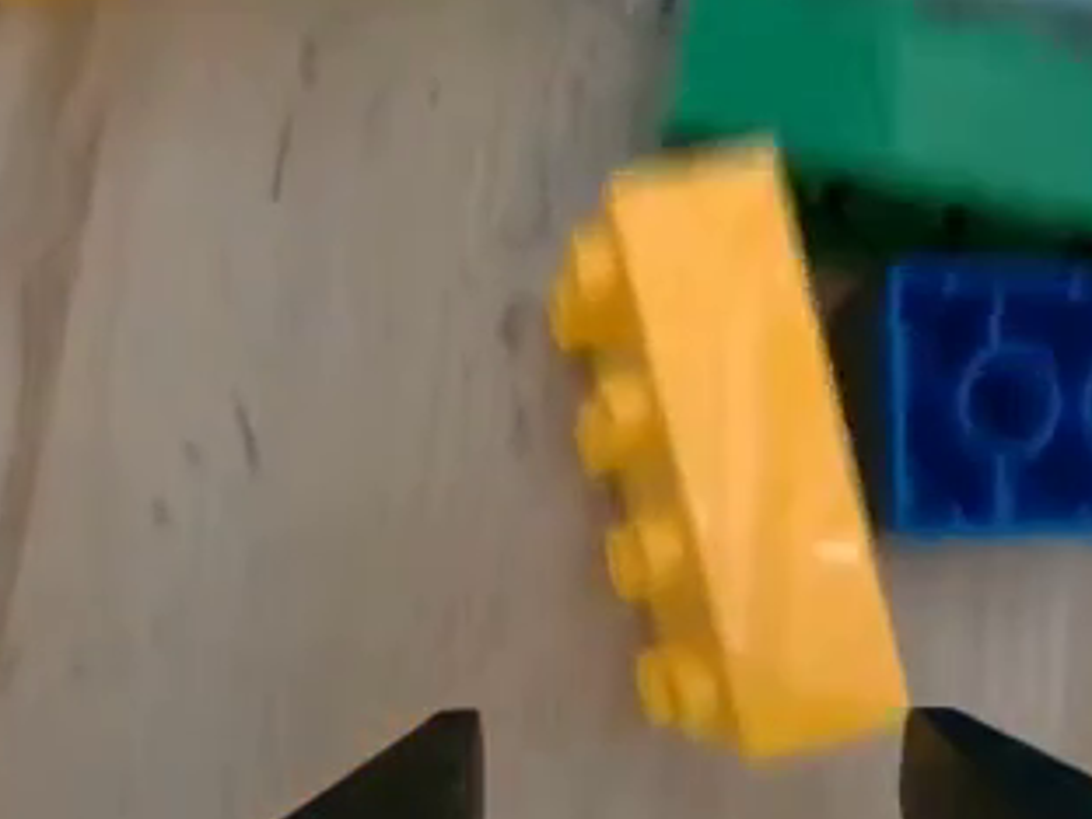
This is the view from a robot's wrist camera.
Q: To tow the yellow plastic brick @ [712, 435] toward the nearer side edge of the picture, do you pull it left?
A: no
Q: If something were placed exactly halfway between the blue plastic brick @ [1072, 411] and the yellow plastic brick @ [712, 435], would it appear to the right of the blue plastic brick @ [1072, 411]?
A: no
